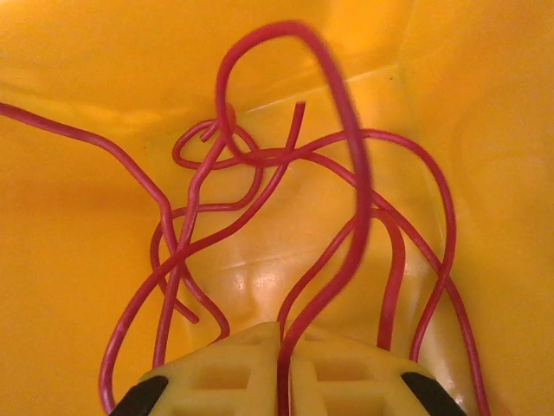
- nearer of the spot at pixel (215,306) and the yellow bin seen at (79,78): The yellow bin seen at (79,78).
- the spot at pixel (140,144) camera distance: 121 millimeters.
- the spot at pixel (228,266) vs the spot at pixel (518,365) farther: The spot at pixel (228,266).
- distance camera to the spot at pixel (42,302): 76 millimeters.
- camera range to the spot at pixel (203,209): 122 millimeters.
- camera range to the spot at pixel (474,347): 103 millimeters.
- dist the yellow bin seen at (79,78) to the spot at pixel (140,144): 43 millimeters.
